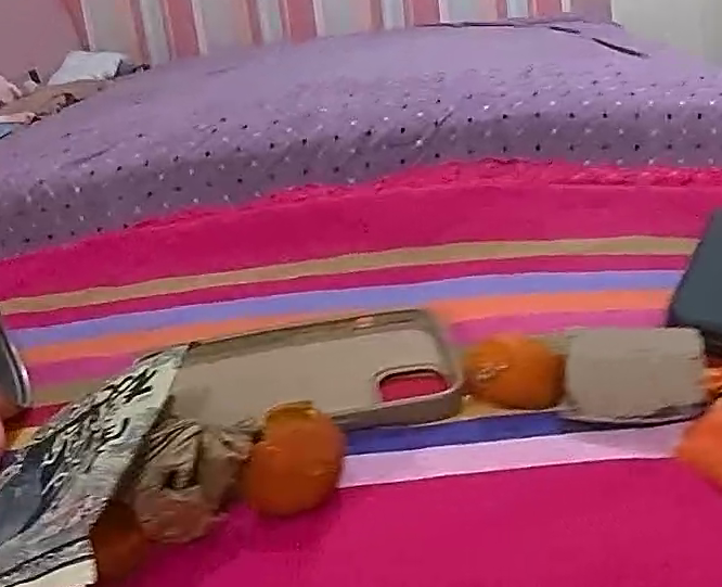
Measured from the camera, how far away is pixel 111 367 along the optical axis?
12.92 inches

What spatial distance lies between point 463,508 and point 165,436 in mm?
103

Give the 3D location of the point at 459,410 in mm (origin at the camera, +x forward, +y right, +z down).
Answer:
(264, 39, 47)

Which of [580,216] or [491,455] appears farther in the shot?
[580,216]

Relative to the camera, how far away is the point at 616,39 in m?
1.646

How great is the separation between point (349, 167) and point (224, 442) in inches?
32.39

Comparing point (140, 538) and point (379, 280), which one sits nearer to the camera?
point (140, 538)

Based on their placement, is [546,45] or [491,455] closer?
[491,455]

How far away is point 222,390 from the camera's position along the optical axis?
29.5 cm

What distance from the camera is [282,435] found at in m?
0.222

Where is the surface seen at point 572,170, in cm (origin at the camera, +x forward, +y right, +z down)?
(45.3, 14.7, -9.0)

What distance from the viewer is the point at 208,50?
285.6 cm

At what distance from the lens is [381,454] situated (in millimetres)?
246

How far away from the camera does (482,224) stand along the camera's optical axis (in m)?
0.396

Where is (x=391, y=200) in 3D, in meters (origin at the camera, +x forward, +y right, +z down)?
(0.425, 0.019, -0.060)

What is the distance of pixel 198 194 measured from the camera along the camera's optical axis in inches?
40.59

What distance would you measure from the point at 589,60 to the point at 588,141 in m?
0.408

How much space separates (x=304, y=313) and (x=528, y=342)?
12.6 cm

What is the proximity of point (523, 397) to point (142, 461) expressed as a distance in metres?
0.145

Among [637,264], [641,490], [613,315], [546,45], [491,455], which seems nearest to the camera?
[641,490]

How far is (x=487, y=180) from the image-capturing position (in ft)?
1.487

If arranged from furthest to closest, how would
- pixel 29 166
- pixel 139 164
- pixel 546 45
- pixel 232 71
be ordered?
pixel 232 71 > pixel 546 45 > pixel 29 166 > pixel 139 164

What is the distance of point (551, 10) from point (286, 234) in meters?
2.716
